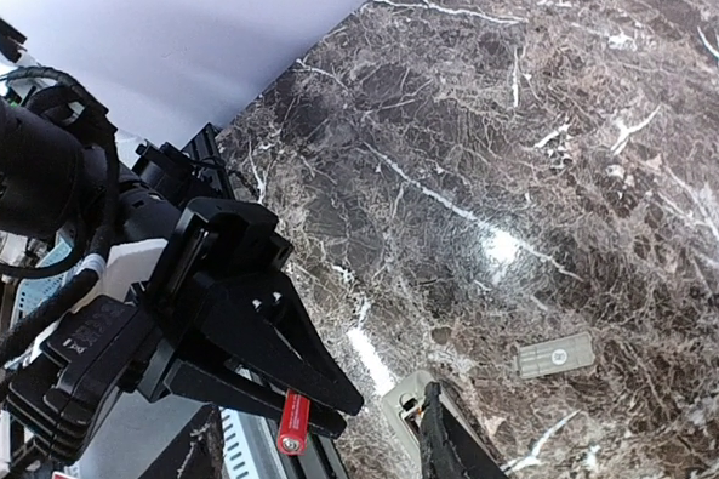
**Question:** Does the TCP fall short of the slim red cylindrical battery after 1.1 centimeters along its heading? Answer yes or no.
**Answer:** Yes.

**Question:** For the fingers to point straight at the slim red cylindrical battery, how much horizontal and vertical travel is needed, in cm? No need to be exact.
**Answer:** Left: 1 centimeter, down: 5 centimeters.

